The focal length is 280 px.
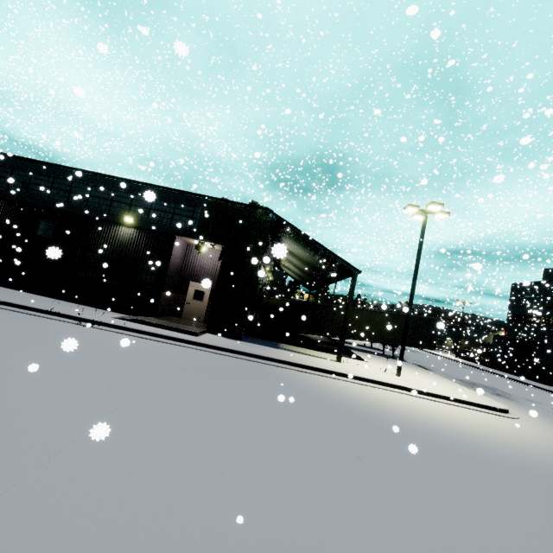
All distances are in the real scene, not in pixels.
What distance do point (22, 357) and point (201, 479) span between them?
6398 mm

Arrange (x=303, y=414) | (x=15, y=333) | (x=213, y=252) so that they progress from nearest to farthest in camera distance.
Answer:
(x=303, y=414), (x=15, y=333), (x=213, y=252)

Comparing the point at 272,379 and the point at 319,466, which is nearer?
the point at 319,466

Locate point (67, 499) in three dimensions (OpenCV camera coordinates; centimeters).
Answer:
(-244, 261, 323)

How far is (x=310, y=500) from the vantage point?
414 centimetres

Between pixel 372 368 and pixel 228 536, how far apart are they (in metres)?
14.6

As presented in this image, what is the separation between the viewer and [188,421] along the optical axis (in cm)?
574

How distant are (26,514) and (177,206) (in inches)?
625

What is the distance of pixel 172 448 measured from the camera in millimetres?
4680

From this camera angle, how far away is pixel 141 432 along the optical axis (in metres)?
4.97

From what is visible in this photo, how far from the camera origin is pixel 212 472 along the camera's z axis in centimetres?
431

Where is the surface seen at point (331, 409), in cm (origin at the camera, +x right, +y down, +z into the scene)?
(166, 403, 835)

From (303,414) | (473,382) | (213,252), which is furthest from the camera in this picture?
(473,382)

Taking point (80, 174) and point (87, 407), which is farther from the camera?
point (80, 174)

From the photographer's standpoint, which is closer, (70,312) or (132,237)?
(70,312)

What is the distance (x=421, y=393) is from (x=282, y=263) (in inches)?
834

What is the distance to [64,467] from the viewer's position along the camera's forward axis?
3.72 m

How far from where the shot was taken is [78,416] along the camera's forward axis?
16.5ft

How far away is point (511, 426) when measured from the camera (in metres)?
11.1

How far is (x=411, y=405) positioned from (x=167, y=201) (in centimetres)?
1654

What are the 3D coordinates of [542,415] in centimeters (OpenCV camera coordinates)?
(1426, 745, 1484)

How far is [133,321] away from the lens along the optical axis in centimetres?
1408

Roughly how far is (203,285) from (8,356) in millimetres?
6886
